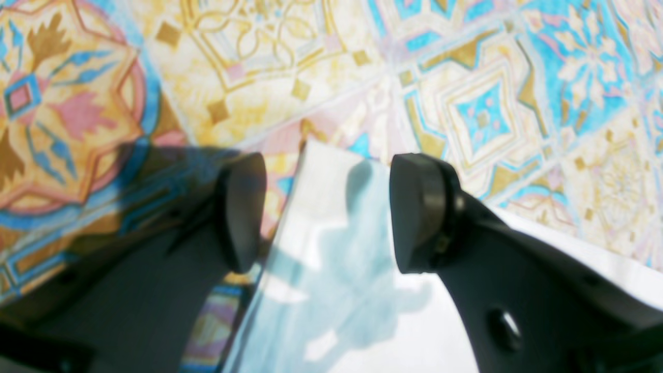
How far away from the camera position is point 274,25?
11.7cm

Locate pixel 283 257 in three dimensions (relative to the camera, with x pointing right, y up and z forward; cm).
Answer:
(-2.4, -3.0, 12.4)

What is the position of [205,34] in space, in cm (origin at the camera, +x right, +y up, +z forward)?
(-5.2, 6.1, 11.1)

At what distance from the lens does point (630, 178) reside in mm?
189

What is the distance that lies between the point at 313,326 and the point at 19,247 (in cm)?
11.6

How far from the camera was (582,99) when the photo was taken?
0.559 ft

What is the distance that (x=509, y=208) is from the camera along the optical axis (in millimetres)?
159

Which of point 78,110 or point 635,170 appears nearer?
point 78,110

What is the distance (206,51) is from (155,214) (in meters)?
0.067

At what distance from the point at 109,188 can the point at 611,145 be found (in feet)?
0.911

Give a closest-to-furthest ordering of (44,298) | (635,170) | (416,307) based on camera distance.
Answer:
(44,298), (416,307), (635,170)

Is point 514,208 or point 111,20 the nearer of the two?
point 111,20

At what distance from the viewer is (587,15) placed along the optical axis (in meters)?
0.169

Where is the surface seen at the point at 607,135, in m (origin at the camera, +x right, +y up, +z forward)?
(0.175, 0.035, 0.179)

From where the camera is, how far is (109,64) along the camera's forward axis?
0.337 ft

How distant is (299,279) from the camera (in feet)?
0.416

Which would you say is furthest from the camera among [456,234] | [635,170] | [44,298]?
[635,170]

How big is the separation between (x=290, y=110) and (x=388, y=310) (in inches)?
4.18

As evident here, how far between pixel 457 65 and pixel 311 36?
0.247 feet

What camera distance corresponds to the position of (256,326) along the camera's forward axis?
0.123 metres

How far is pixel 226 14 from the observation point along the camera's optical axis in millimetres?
112

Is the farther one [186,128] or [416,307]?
[416,307]

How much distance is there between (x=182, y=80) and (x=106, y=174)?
4.5 cm
